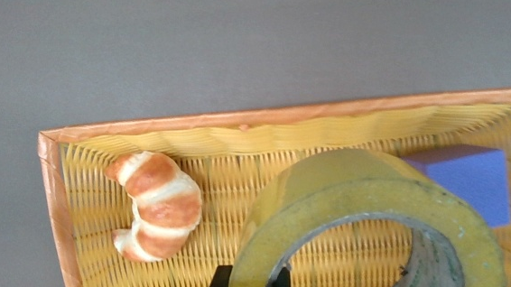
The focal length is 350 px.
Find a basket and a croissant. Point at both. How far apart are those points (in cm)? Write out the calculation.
Basket: at (231, 152), depth ≈ 32.7 cm
Croissant: at (167, 204), depth ≈ 28.6 cm
Offset across the image ≈ 6.5 cm
Depth offset = 32.7 - 28.6 = 4.1 cm
Total distance = sqrt(offset across the image^2 + depth offset^2) = sqrt(6.5^2 + 4.1^2) = 7.7 cm
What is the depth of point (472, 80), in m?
0.32
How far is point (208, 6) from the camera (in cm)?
31.7
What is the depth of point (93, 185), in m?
0.31
